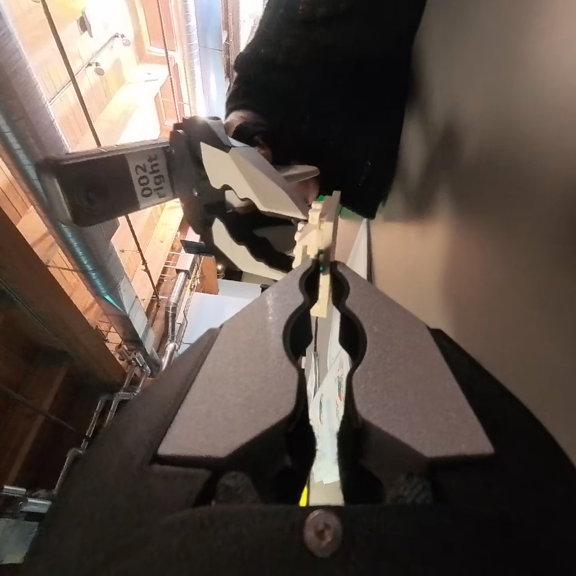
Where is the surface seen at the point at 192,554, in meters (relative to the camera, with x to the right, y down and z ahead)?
(-0.013, 0.037, 0.049)

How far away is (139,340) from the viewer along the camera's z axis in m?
4.846

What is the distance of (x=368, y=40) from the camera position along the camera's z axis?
0.251 m

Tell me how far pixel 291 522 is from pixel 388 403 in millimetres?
32

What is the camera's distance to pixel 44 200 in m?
2.916

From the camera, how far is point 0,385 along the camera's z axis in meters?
3.052

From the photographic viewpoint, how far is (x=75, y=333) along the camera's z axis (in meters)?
3.876

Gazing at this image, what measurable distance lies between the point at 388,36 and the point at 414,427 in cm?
28.6

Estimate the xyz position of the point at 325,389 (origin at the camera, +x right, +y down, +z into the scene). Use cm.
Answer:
(4.0, 10.1, 33.3)

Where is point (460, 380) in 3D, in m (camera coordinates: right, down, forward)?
(0.041, 0.022, 0.075)

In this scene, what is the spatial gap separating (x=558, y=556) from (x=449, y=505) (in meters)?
0.016

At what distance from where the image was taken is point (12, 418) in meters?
3.835

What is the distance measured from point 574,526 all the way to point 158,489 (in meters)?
0.069

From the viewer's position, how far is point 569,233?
0.296 ft

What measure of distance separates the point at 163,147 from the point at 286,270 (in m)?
0.154

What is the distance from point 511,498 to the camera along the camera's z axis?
0.173 ft

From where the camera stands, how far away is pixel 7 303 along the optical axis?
3299 mm
